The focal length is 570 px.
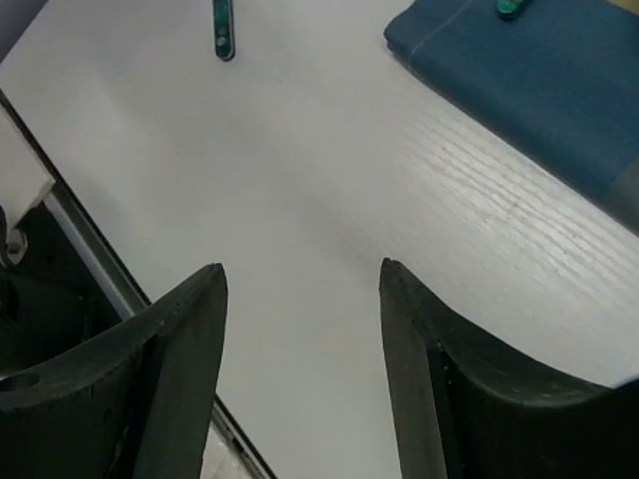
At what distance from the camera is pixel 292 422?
0.311 m

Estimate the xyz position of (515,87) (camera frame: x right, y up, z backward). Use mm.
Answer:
(100, 78, -285)

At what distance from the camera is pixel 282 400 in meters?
0.316

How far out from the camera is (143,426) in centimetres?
8.4

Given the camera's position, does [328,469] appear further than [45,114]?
No

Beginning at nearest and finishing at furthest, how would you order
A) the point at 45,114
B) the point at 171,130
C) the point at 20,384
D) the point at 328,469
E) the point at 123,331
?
the point at 20,384
the point at 123,331
the point at 328,469
the point at 171,130
the point at 45,114

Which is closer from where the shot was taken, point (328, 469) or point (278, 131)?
point (328, 469)

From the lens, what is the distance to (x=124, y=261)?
384 millimetres

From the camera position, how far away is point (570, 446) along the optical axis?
46 millimetres

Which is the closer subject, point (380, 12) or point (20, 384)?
point (20, 384)

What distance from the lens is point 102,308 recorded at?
38.0 centimetres

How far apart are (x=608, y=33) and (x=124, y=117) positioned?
319 mm

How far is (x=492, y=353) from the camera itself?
8.8cm

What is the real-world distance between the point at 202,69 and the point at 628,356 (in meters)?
0.307

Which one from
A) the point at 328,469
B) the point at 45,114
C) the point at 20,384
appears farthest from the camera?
the point at 45,114

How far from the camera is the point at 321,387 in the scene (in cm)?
30.8

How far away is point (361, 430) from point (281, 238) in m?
0.115

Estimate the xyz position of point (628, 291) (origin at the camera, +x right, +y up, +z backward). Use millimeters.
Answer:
(137, -23, -252)

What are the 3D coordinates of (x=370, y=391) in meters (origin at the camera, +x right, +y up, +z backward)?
(0.026, -0.078, -0.295)

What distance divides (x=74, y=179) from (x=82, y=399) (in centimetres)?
39.2

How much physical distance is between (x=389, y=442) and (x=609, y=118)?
0.189m

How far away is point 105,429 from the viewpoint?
0.230 ft

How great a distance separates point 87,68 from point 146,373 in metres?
0.420
